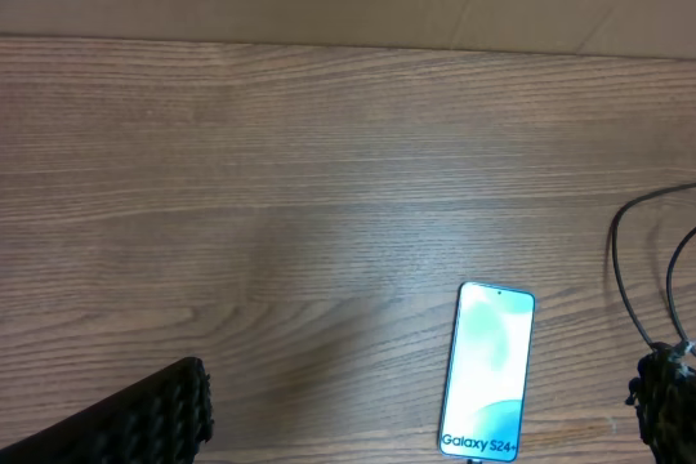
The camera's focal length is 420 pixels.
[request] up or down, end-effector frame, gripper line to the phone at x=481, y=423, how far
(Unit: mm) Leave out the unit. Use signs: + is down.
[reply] 254
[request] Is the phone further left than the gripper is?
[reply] no
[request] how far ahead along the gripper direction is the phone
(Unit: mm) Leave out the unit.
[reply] 197
